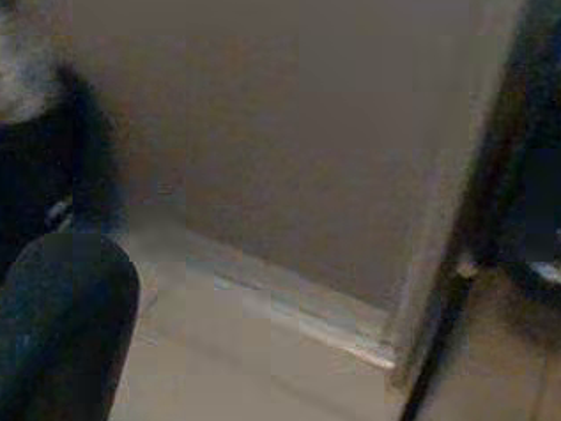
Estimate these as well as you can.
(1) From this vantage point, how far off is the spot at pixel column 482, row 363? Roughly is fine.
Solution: About 39 in.
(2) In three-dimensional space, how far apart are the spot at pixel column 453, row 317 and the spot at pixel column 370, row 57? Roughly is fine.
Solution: Somewhere around 12 in.
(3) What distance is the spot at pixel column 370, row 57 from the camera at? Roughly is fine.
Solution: Roughly 30 in.
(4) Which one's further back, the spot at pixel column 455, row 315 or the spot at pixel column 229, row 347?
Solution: Probably the spot at pixel column 229, row 347.
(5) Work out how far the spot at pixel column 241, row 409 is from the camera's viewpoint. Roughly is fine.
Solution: I'd estimate 36 in.
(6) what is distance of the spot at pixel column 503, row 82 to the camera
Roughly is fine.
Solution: Depth: 27 in.
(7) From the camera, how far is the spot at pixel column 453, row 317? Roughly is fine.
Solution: Roughly 32 in from the viewpoint.
